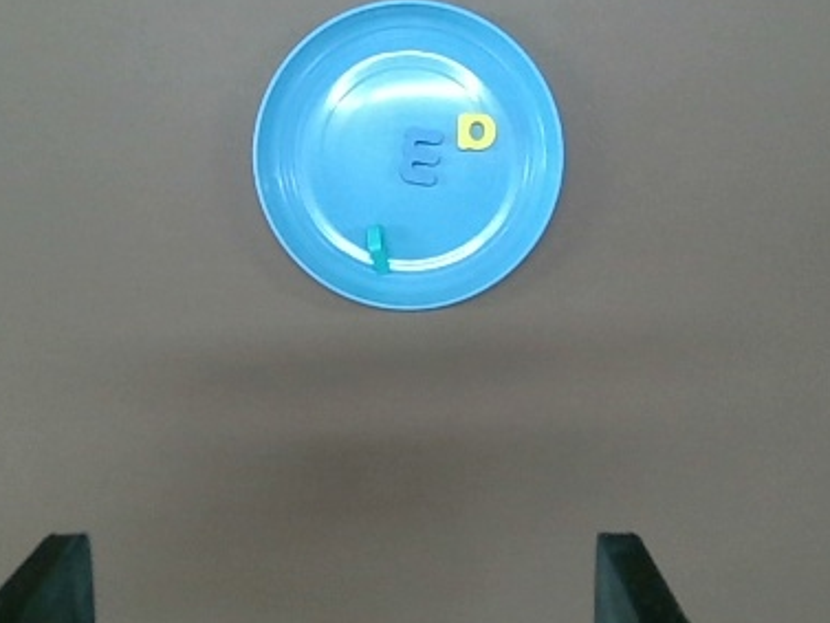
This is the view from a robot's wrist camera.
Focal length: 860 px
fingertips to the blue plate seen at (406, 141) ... 41.2 cm.
